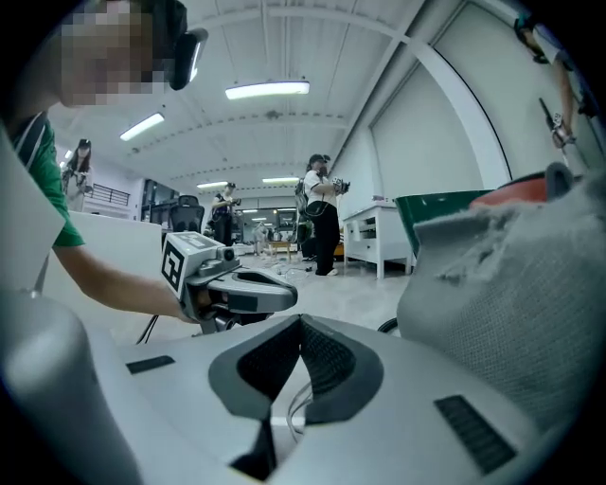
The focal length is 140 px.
What distance separates pixel [210, 163] from the camera?
Answer:
3.47 metres
Which is farther out, pixel [400, 240] or pixel [190, 196]?
Answer:
Pixel [190, 196]
How far does pixel [402, 251] lie from the point of view of this shot?
Answer:
1.41 metres
Depth of pixel [377, 121] from the viewer?
Answer:
1.90 metres
